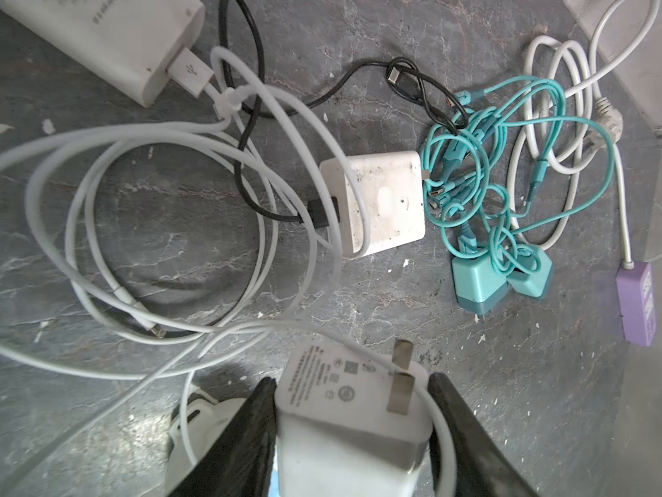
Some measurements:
Question: Is point (x=220, y=218) more remote from the camera than point (x=521, y=328)? Reply YES or NO.
Answer: NO.

Question: Is point (x=546, y=433) more remote from the camera than point (x=87, y=379)? Reply YES or NO.
Answer: YES.

Question: Is point (x=600, y=281) more remote from the camera than point (x=262, y=309)? Reply YES or NO.
Answer: YES.

Question: What distance separates point (x=217, y=315) from the camera (mm)? Digits only.
Answer: 157

